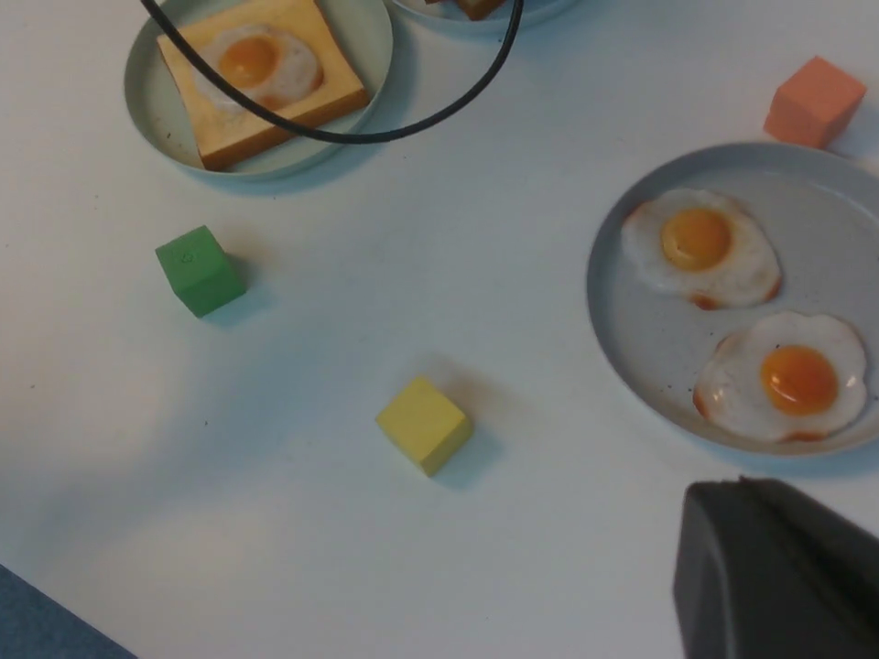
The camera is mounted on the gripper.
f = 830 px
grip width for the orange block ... 2 in
